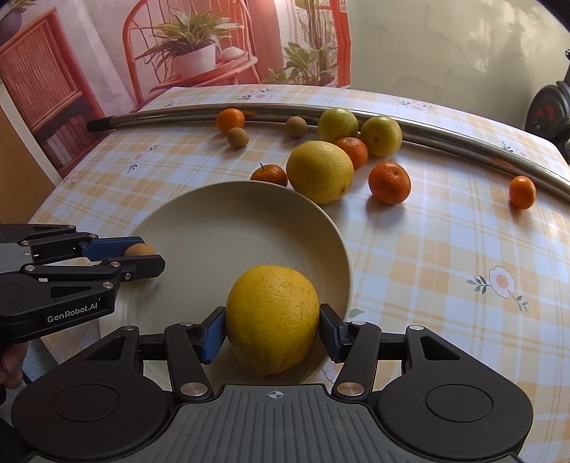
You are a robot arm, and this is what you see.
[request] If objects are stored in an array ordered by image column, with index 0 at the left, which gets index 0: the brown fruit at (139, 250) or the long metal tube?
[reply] The brown fruit
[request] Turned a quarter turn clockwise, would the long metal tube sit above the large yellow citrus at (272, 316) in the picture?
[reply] No
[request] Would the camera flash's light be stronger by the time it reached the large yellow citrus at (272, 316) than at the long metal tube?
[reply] Yes
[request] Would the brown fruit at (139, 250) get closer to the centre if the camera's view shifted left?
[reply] Yes
